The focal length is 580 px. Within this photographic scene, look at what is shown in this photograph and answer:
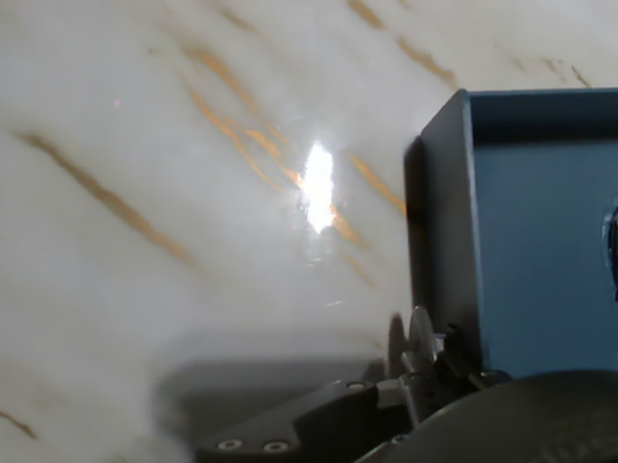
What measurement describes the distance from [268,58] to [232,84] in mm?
20

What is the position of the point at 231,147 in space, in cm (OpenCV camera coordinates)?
(-3.4, -3.7, 25.8)

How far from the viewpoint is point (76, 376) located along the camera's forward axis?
0.245 m

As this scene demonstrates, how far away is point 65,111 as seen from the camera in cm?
25.2

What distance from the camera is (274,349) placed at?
25.3cm

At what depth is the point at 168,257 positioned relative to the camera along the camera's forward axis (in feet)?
0.827

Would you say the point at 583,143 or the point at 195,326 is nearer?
the point at 195,326

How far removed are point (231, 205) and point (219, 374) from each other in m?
0.073

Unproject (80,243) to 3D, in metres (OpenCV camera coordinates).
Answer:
(-0.096, 0.005, 0.249)

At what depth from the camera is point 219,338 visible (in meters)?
0.252

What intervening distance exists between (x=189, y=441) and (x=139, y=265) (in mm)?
77

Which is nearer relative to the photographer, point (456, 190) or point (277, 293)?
point (456, 190)

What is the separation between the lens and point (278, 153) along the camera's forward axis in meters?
0.260

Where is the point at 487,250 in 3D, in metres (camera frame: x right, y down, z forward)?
(0.082, 0.009, 0.264)

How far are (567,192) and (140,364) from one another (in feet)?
0.678

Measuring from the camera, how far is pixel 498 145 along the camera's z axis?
26.0cm

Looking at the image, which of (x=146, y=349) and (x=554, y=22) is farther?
(x=554, y=22)

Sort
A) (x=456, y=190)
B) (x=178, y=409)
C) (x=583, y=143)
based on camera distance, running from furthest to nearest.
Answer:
(x=583, y=143) → (x=178, y=409) → (x=456, y=190)

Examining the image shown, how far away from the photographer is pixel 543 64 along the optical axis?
0.898 feet

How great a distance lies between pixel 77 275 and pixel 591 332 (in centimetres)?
23.0

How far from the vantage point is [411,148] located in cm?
26.5

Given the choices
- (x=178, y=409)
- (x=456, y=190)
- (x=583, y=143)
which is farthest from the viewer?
(x=583, y=143)

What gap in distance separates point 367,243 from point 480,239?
5.3 centimetres
